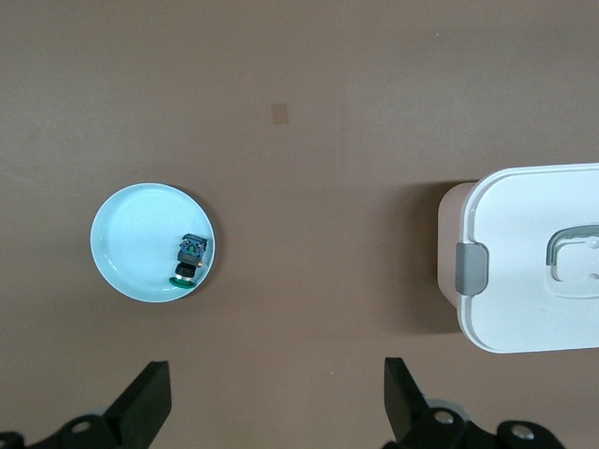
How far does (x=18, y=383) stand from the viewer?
0.591 metres

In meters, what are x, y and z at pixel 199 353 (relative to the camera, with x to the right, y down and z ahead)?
(-0.170, 0.206, 0.599)

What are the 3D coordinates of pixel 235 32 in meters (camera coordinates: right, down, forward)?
(-0.098, -0.287, 0.527)

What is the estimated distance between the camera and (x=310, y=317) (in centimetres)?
59.9

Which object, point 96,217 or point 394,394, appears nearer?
point 394,394

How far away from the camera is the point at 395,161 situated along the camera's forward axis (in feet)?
1.860

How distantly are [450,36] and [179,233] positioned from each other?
0.512 m

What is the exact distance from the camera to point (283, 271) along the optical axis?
585 millimetres

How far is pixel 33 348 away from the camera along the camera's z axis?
0.584m

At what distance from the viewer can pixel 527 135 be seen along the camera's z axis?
0.571 m

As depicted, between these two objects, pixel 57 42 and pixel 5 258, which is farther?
pixel 5 258

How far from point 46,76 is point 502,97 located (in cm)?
68.5

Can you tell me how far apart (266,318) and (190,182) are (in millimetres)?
248

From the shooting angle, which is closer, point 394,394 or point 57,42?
point 394,394

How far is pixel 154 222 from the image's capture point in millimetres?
562

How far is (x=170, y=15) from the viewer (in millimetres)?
519

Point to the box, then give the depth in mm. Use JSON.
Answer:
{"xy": [524, 263], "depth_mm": 439}

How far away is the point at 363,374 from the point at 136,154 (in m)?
0.513
